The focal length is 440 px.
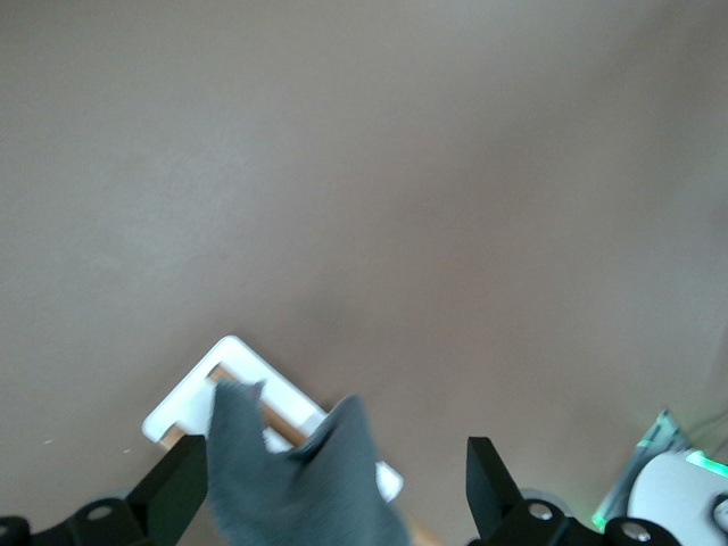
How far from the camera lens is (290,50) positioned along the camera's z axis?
433 mm

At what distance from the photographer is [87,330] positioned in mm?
356

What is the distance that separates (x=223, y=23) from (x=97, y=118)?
5.74 inches

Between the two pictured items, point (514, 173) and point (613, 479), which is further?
point (613, 479)

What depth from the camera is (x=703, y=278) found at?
27.03 inches

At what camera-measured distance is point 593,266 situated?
58.9 centimetres

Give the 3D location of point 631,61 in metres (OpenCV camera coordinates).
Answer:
(0.385, -0.315, 0.637)

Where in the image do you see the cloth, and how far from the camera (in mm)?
[297, 479], 297 mm

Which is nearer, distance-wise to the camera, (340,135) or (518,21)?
(340,135)

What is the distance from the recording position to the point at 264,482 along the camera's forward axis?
0.293 m

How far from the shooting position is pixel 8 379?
0.334m

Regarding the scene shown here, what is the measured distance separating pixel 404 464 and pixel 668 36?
2.423 feet

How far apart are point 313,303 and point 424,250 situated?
13.9cm

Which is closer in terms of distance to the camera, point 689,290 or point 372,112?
point 372,112

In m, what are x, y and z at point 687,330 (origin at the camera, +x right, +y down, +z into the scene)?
(0.488, 0.080, 0.667)

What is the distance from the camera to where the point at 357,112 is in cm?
45.9

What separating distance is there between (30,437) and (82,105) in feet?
0.880

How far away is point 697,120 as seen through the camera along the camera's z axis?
0.696 m
